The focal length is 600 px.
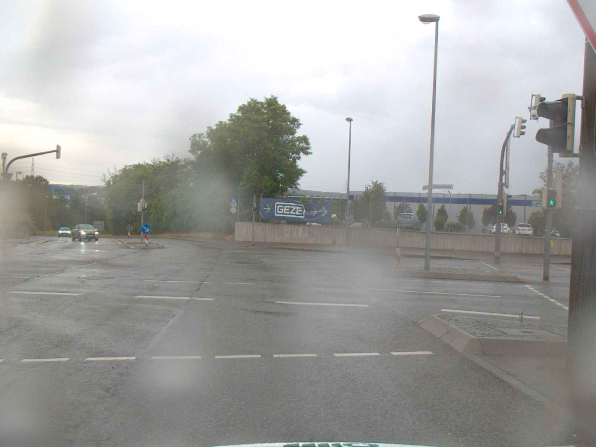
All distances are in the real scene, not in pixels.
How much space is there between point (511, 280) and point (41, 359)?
47.9ft

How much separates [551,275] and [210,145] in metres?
43.8

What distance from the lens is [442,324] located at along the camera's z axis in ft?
28.5

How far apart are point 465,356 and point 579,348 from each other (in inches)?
48.9

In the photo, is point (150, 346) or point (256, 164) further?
point (256, 164)

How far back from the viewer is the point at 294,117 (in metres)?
50.1

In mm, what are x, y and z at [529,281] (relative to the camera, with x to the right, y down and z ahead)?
(6825, 1620, 17757)

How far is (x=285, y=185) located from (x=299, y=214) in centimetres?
708

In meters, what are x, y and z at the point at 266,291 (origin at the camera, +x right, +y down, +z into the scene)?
(-0.73, 1.47, 13.66)

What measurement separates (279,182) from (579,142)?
4388cm

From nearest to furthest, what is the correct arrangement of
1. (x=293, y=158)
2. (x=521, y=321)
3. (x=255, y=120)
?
1. (x=521, y=321)
2. (x=255, y=120)
3. (x=293, y=158)

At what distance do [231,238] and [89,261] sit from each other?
24.1m

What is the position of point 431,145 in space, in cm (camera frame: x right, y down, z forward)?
(437, -242, 1970)

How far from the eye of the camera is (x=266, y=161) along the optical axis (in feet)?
157

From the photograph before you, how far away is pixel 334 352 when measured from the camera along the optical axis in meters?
7.12

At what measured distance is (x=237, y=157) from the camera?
172 feet

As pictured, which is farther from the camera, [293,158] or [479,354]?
[293,158]

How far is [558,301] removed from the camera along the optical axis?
13.1 metres

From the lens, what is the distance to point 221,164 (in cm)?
5123

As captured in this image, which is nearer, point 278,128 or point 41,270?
point 41,270

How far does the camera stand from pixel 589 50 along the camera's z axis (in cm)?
631

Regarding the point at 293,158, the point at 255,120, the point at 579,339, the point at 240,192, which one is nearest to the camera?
the point at 579,339

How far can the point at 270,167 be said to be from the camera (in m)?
47.7
